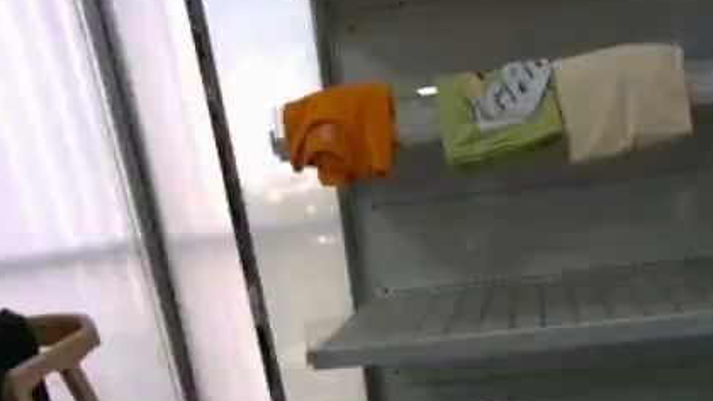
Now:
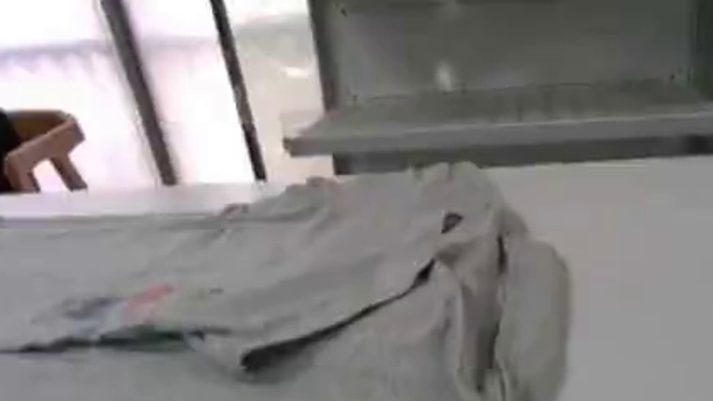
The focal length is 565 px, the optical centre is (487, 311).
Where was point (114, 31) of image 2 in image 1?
[144, 229]
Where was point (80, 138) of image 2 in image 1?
[95, 344]
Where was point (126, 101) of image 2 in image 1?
[150, 298]
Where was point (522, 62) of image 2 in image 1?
[565, 246]
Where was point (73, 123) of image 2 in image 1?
[91, 327]
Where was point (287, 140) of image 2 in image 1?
[311, 352]
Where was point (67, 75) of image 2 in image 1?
[95, 276]
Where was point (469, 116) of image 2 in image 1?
[516, 314]
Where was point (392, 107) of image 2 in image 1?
[428, 304]
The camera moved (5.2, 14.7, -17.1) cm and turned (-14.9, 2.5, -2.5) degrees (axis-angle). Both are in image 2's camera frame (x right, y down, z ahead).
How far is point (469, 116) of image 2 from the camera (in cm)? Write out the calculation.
In image 1: (516, 314)
Lens distortion: small
Without the rotation = (516, 314) rotated by (14.9, -2.5, 2.5) degrees = (495, 165)
Disparity in y = 165 - 116 = 49 px
Pixels from centre = 165 - 311 = -146 px
Depth = (focal length × move down - pixels from centre × move ahead) / disparity = (565 × 14.7 - (-146) × (-17.1)) / 49 = (8305.5 - 2496.6) / 49 = 5808.9 / 49 = 118.5 cm
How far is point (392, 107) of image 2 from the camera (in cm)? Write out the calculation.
In image 1: (428, 304)
Lens distortion: small
Without the rotation = (428, 304) rotated by (14.9, -2.5, 2.5) degrees = (404, 149)
Disparity in y = 149 - 107 = 42 px
Pixels from centre = 149 - 311 = -162 px
Depth = (focal length × move down - pixels from centre × move ahead) / disparity = (565 × 14.7 - (-162) × (-17.1)) / 42 = (8305.5 - 2770.2) / 42 = 5535.3 / 42 = 131.8 cm
